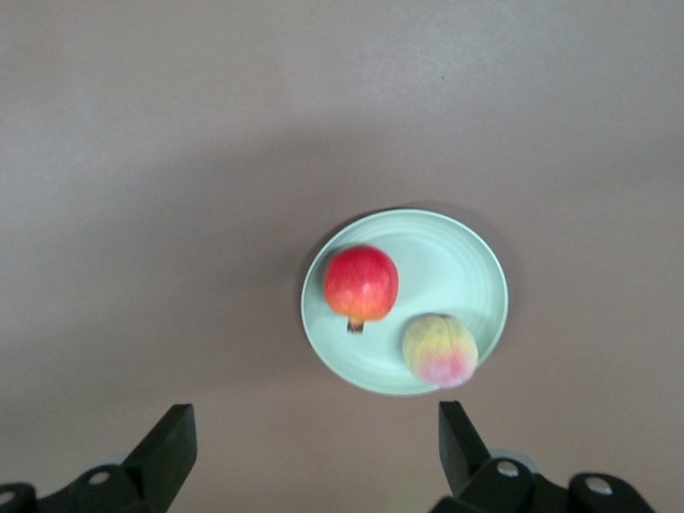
Are you pointing at the pomegranate @ (361, 277) closely enough that the miss is under 21 millimetres? Yes or no?
No.
relative position of the green plate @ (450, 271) wrt fingertips in gripper coords
Use mm.
130 millimetres to the right / 11 millimetres up / 293 millimetres forward.
Tool tip moves 170 millimetres along its heading. Still short of the pomegranate @ (361, 277) afterwards? Yes or no?
Yes.
